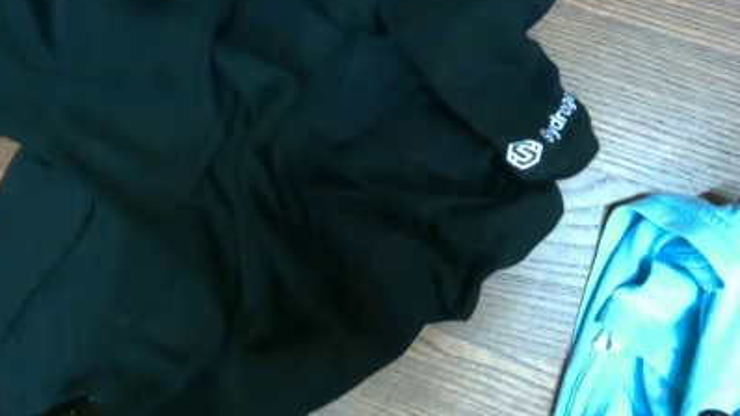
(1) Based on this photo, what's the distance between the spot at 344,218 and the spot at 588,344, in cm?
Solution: 16.0
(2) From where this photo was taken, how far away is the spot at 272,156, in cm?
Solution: 34.5
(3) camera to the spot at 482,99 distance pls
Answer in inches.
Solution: 12.5
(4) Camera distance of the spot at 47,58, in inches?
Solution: 14.6
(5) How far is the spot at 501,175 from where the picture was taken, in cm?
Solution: 32.9
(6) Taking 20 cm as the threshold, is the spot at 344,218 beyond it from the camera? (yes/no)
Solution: yes
